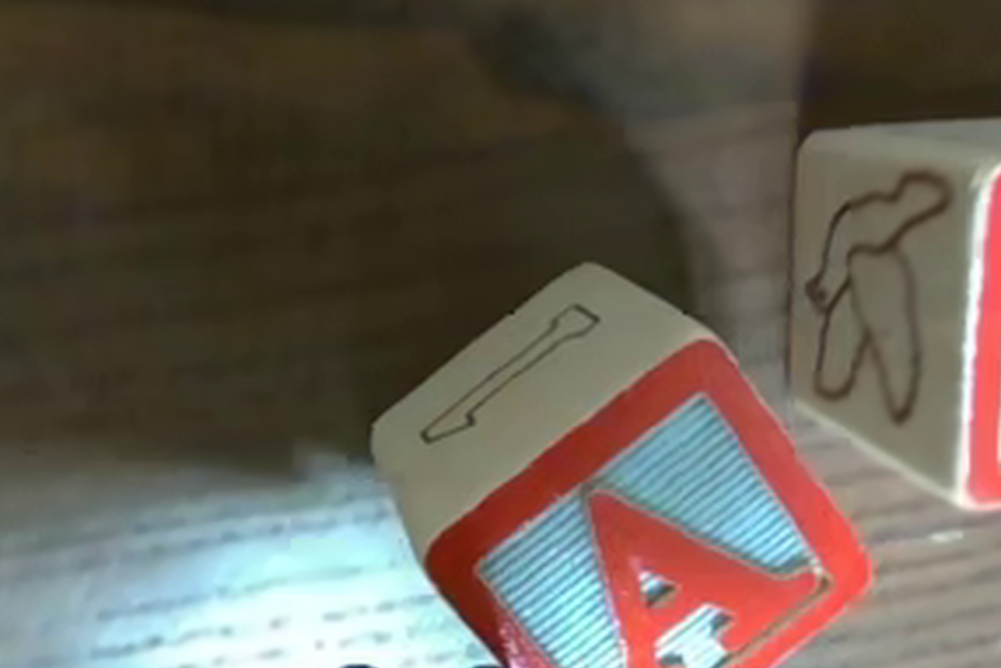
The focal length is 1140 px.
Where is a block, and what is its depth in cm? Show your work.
Location: (631, 536)
Edges: (471, 621), (761, 401)
Span in pixels = sqrt((761 - 471)^2 + (621 - 401)^2) = 364 px
Physical span ≈ 3.0 cm
Depth = focal length * physical span / span in pixels = 1140 * 3.0 / 364 = 9.4 cm
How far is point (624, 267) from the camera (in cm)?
11.7
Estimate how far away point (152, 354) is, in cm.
11.1
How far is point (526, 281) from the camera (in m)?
0.115
